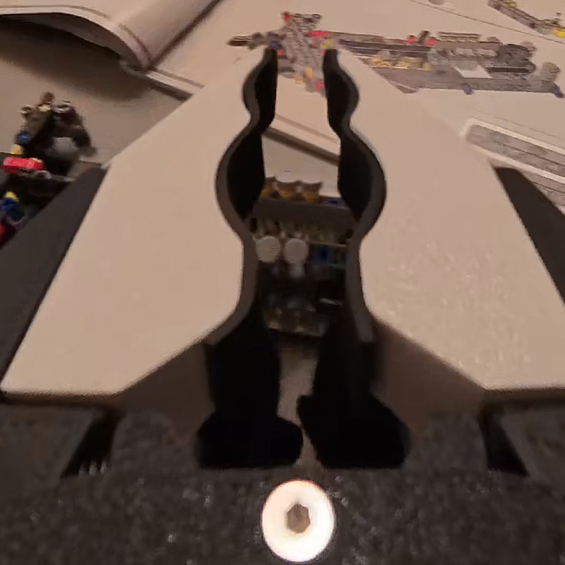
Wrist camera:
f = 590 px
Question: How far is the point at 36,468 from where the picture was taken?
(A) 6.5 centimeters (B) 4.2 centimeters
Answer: A

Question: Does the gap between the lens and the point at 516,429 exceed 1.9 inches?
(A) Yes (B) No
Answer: A

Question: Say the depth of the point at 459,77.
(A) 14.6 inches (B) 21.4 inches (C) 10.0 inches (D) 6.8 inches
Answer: C

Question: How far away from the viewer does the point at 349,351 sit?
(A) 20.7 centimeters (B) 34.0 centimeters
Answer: A

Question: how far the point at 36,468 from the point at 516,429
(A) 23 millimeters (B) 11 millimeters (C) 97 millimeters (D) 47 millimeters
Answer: D

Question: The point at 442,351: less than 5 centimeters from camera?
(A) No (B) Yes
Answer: A

